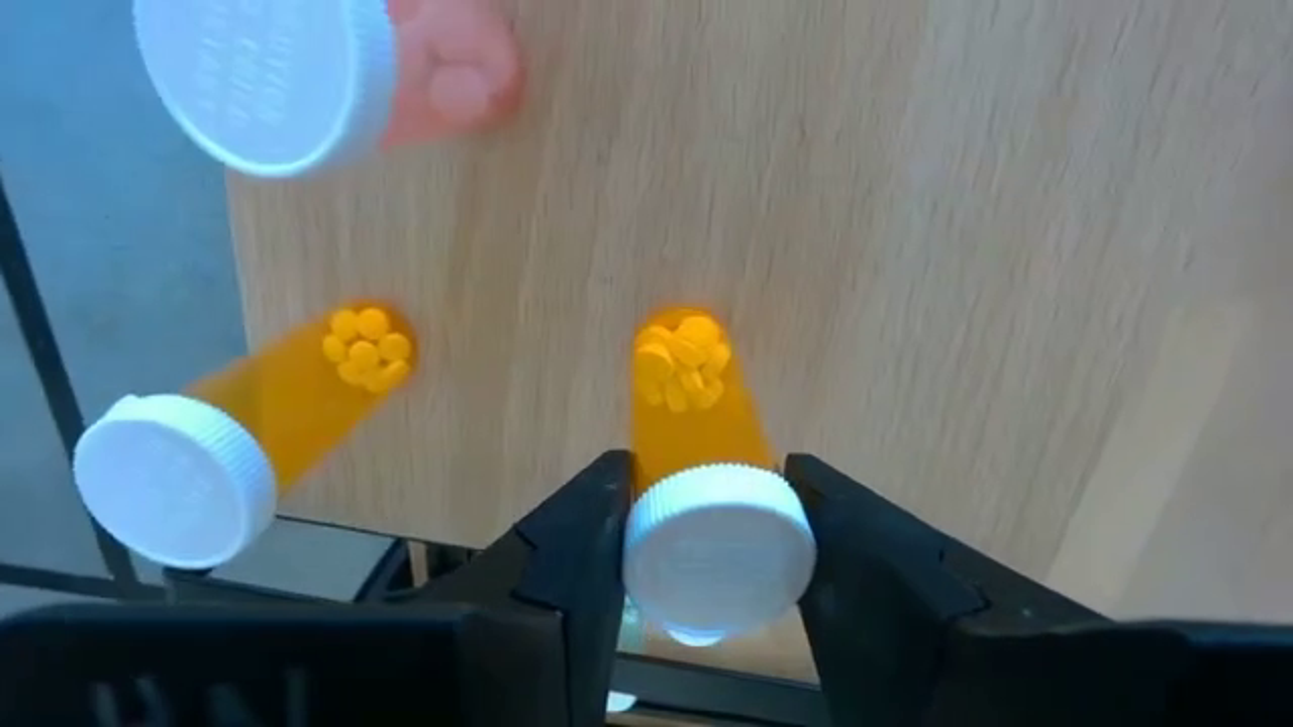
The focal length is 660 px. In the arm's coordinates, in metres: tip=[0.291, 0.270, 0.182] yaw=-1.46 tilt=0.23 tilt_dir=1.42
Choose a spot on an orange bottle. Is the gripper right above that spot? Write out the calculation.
Orange bottle: pixel (702, 495)
Where the gripper would land: (712, 484)
Gap right in the image ≈ 0.004 m
Gap up in the image ≈ 0.014 m
Image right, in the arm's axes = (cos(yaw), sin(yaw)) = (cos(-1.46), sin(-1.46)) = (0.111, -0.994)
Image up, in the arm's axes = (-sin(yaw), cos(yaw)) = (0.994, 0.111)
Move = gap right × image right + gap up × image up = 0.004 × (0.111, -0.994) + 0.014 × (0.994, 0.111) = (0.014, -0.002) m
Target = tip + move = (0.291, 0.270) + (0.014, -0.002) = (0.305, 0.268) m
Distance to move = √(0.014² + (-0.002)²) = 0.014 m
Lined up (within 0.02 m)? 0.014 < 0.02, so yes
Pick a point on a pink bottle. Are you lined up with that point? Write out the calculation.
Pink bottle: pixel (326, 83)
Where the gripper would land: (712, 484)
Gap right in the image ≈ -0.036 m
Gap up in the image ≈ 0.059 m
Image right, in the arm's axes = (cos(yaw), sin(yaw)) = (cos(-1.46), sin(-1.46)) = (0.111, -0.994)
Image up, in the arm's axes = (-sin(yaw), cos(yaw)) = (0.994, 0.111)
Move = gap right × image right + gap up × image up = -0.036 × (0.111, -0.994) + 0.059 × (0.994, 0.111) = (0.055, 0.042) m
Target = tip + move = (0.291, 0.270) + (0.055, 0.042) = (0.346, 0.312) m
Distance to move = √(0.055² + 0.042²) = 0.069 m
Lined up (within 0.02 m)? 0.069 ≥ 0.02, so no
